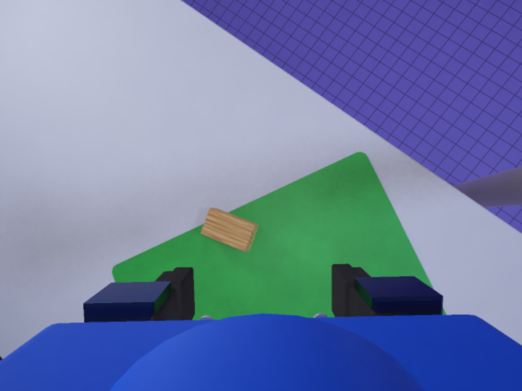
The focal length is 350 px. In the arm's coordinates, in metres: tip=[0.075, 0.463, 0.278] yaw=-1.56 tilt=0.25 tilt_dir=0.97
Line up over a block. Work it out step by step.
Block: pixel (229, 229)
Where the gripper would land: (309, 242)
Gap right in the picture ≈ -0.102 m
Gap up in the picture ≈ 0.020 m
Picture right, in the arm's axes = (cos(yaw), sin(yaw)) = (cos(-1.56), sin(-1.56)) = (0.011, -1.000)
Picture up, in the arm's axes = (-sin(yaw), cos(yaw)) = (1.000, 0.011)
Move = gap right × picture right + gap up × picture up = -0.102 × (0.011, -1.000) + 0.020 × (1.000, 0.011) = (0.019, 0.102) m
Target = tip + move = (0.075, 0.463) + (0.019, 0.102) = (0.094, 0.565) m
Length of the move = √(0.019² + 0.102²) = 0.104 m
Lined up to begin with (within 0.02 m)? 0.104 ≥ 0.02, so no
